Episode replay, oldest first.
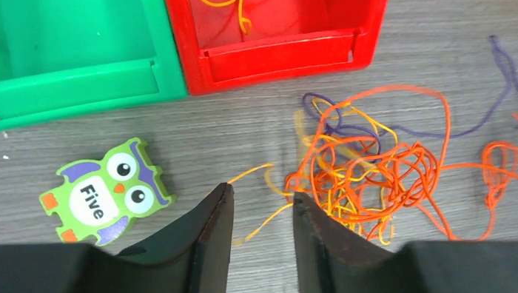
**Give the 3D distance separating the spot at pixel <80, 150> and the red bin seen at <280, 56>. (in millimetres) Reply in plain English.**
As the crow flies, the spot at pixel <80, 150> to the red bin seen at <280, 56> is 146 millimeters.

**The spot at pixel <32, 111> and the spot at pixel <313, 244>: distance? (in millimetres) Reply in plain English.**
The distance separating the spot at pixel <32, 111> and the spot at pixel <313, 244> is roughly 178 millimeters.

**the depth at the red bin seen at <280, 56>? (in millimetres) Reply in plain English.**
The camera sees the red bin seen at <280, 56> at a depth of 194 millimeters.

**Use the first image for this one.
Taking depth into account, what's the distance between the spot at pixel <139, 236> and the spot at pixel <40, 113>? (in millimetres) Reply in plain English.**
The real-world distance between the spot at pixel <139, 236> and the spot at pixel <40, 113> is approximately 95 millimeters.

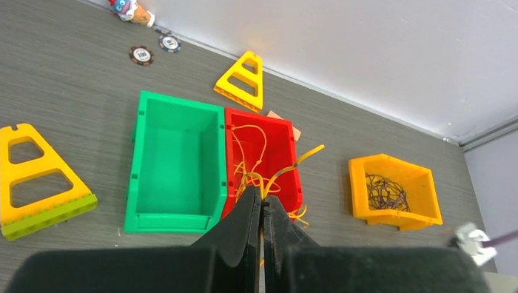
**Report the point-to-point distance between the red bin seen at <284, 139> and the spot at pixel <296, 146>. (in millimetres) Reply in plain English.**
The distance separating the red bin seen at <284, 139> and the spot at pixel <296, 146> is roughly 99 millimeters.

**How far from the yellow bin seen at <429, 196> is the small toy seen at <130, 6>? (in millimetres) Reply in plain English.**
The actual distance between the small toy seen at <130, 6> and the yellow bin seen at <429, 196> is close to 660 millimeters.

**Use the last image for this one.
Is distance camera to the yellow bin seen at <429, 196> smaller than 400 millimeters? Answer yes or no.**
no

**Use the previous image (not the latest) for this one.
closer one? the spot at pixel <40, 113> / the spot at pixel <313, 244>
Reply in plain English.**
Comparing the spot at pixel <40, 113> and the spot at pixel <313, 244>, the smaller distance from the camera belongs to the spot at pixel <313, 244>.

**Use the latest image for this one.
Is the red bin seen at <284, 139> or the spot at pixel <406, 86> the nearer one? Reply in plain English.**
Of the red bin seen at <284, 139> and the spot at pixel <406, 86>, the camera is closer to the red bin seen at <284, 139>.

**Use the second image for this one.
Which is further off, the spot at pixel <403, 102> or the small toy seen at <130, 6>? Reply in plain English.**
Between the small toy seen at <130, 6> and the spot at pixel <403, 102>, the one that lies farther from the camera is the spot at pixel <403, 102>.

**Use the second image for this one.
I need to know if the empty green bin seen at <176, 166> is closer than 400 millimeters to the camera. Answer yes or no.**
no

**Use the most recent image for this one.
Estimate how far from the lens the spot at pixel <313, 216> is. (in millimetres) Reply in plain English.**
The range from the camera to the spot at pixel <313, 216> is 573 millimeters.

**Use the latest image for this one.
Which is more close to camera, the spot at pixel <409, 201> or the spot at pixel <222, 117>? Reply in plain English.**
When the spot at pixel <409, 201> and the spot at pixel <222, 117> are compared by distance to the camera, the closer is the spot at pixel <222, 117>.

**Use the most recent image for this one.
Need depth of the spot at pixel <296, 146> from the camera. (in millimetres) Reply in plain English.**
The spot at pixel <296, 146> sits 625 millimeters from the camera.

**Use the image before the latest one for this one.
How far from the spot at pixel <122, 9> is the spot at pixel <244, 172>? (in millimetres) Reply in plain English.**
The straight-line distance between the spot at pixel <244, 172> and the spot at pixel <122, 9> is 140 millimeters.

